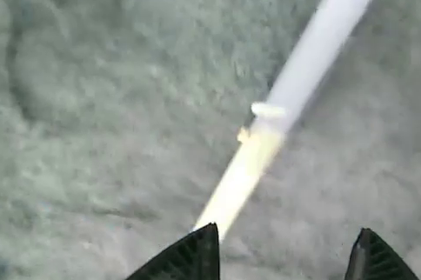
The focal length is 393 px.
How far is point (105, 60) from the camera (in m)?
0.136
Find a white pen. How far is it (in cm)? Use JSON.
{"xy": [302, 81], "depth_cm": 13.7}
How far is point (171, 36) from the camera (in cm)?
13.1
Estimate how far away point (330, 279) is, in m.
0.183
